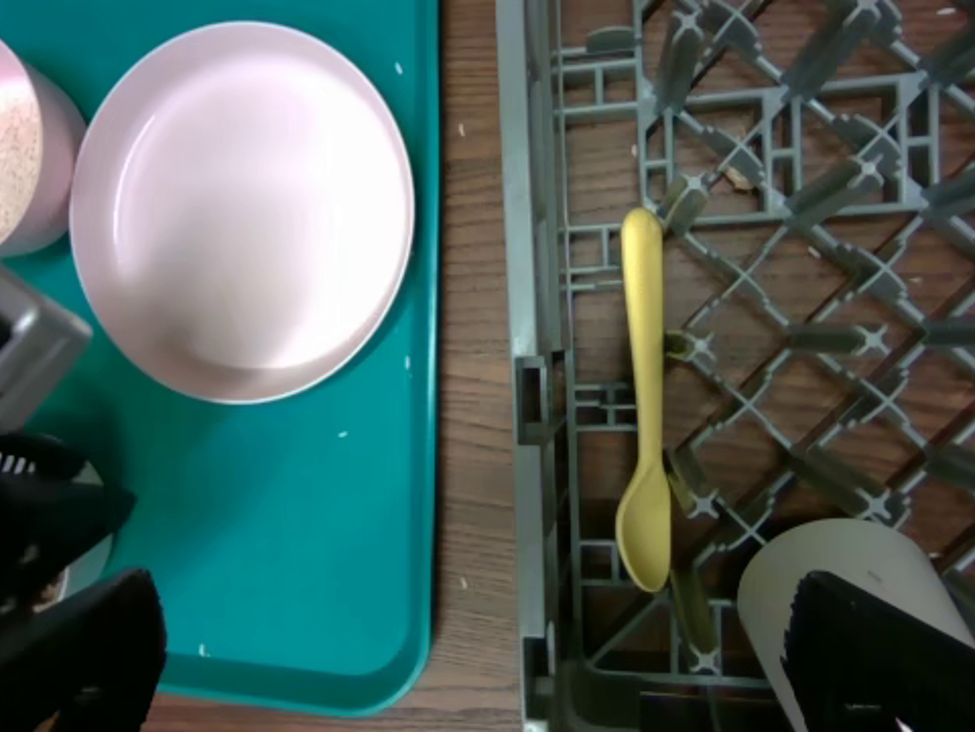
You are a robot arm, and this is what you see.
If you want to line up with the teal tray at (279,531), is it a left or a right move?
Left.

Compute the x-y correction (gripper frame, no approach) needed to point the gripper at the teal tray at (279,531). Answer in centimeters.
10.4 centimeters left, 15.5 centimeters down.

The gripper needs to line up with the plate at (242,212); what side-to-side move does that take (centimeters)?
12.2 centimeters left.

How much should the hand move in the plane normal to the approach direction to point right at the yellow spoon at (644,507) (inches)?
2.8 inches right, 3.8 inches down.

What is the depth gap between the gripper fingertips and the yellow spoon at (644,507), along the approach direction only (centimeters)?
Approximately 15.2 centimeters.

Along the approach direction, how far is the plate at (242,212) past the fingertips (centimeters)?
Approximately 27.0 centimeters.

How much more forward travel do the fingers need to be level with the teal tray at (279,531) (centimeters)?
Approximately 20.8 centimeters.

